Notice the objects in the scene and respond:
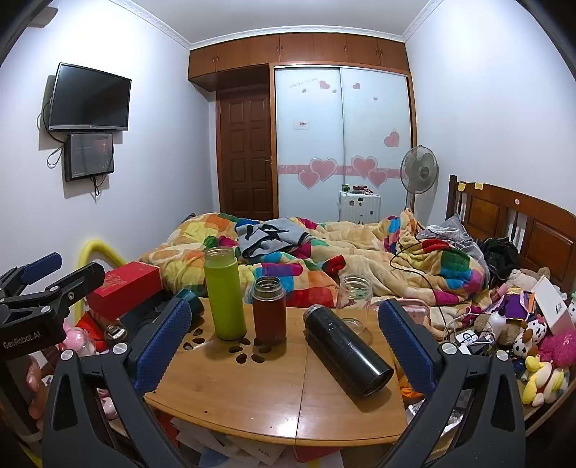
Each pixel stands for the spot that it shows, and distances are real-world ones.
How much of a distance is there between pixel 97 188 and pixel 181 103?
150.8 centimetres

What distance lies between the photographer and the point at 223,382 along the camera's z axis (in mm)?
303

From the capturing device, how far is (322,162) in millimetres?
2247

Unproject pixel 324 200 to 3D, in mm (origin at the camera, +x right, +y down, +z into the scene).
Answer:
(458, -422, 2372)

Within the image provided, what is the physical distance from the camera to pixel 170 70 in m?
1.623

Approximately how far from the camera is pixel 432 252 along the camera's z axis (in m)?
0.742

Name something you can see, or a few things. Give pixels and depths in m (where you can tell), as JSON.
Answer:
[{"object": "clear glass jar", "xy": [355, 299]}, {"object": "black cylindrical thermos", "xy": [347, 351], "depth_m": 0.304}]

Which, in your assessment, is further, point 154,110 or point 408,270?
point 154,110

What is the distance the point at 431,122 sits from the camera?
1558 mm

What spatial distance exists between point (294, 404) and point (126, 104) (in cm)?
194.8

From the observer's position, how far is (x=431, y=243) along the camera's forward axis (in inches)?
30.21

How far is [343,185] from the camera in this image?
6.939 feet

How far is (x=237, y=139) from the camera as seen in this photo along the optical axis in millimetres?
2838

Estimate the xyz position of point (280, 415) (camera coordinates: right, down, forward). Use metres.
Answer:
(-0.003, 0.254, 0.245)

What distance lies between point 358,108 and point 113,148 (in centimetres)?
229.6

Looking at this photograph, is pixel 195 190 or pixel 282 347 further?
pixel 195 190

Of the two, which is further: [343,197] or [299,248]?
[343,197]

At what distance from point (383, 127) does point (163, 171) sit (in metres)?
2.325
